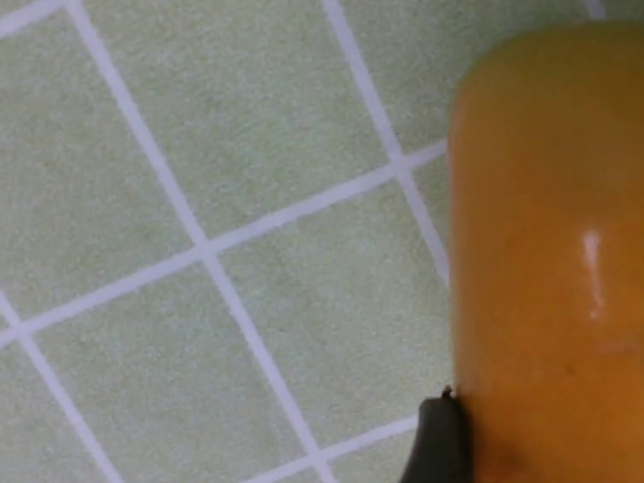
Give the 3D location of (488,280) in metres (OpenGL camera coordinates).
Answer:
(0.023, -0.005, -0.105)

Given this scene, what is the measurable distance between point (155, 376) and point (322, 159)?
0.054m

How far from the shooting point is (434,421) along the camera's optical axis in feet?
0.330

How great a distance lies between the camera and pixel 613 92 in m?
0.102

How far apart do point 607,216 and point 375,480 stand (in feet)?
0.273

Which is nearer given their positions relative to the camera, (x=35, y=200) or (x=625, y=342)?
(x=625, y=342)

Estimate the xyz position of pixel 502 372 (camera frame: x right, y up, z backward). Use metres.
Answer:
(0.024, -0.018, -0.102)

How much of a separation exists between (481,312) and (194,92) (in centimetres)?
6.5

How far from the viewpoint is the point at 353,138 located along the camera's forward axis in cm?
13.8

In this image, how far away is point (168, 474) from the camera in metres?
0.158

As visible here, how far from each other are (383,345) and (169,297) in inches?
1.65

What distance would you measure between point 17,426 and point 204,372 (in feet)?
0.131

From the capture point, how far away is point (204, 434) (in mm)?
155

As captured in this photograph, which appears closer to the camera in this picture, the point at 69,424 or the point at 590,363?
the point at 590,363

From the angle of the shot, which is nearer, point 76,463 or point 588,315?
point 588,315

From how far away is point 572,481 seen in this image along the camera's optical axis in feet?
0.323

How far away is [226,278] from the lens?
146 millimetres

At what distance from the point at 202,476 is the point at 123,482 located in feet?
0.053

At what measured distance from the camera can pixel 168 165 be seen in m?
0.141

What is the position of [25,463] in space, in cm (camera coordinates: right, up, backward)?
(-6.0, -4.5, -16.0)

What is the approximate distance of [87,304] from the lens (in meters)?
0.149
